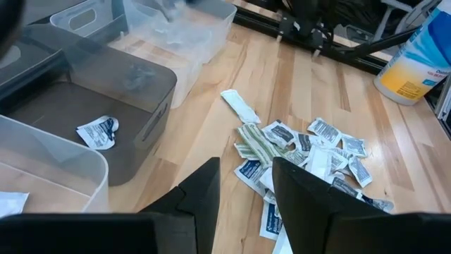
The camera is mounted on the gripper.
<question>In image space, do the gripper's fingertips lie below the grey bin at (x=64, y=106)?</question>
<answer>yes</answer>
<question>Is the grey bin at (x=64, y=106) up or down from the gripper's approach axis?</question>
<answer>down</answer>
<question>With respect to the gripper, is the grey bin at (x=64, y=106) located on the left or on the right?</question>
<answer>left</answer>
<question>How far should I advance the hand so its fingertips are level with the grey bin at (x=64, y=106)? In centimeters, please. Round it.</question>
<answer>21 centimeters</answer>
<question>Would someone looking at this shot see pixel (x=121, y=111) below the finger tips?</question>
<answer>no</answer>
